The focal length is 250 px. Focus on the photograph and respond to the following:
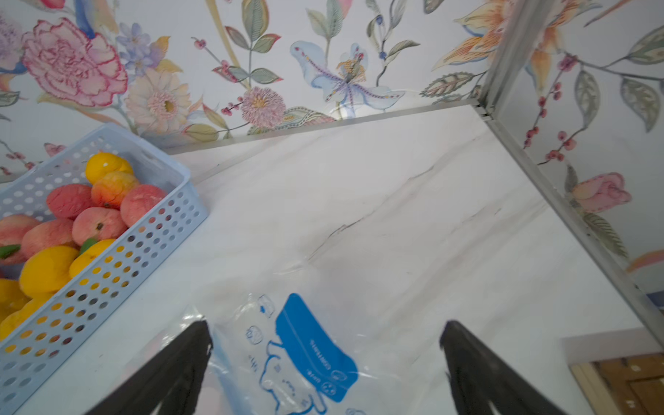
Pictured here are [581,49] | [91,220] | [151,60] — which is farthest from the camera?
[151,60]

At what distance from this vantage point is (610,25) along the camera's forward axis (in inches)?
12.61

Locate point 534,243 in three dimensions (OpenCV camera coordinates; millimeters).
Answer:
(260, 42, 326)

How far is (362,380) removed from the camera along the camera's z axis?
10.16 inches

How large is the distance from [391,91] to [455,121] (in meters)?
0.138

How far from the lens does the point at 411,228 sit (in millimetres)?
351

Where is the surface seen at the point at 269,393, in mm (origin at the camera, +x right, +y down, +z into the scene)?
(-65, 179, 257)

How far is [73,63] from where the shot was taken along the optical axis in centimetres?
38.6

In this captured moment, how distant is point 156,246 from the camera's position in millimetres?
331

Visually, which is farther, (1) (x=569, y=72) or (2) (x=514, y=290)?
(1) (x=569, y=72)

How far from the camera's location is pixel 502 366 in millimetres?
73

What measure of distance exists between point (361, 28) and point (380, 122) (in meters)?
0.155

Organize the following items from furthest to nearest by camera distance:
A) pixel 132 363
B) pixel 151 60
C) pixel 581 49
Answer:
pixel 151 60, pixel 581 49, pixel 132 363

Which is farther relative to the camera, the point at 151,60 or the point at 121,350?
the point at 151,60

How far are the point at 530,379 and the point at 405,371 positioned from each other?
0.118 metres

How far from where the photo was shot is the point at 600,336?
267 mm

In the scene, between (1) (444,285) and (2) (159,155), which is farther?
(2) (159,155)

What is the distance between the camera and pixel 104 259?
0.276m

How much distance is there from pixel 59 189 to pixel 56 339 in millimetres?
231

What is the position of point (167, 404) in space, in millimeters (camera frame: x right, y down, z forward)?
(-53, 59, 79)

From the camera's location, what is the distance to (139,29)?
0.369m

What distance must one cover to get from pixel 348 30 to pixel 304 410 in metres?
0.505

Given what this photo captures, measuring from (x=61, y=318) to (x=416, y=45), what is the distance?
626mm
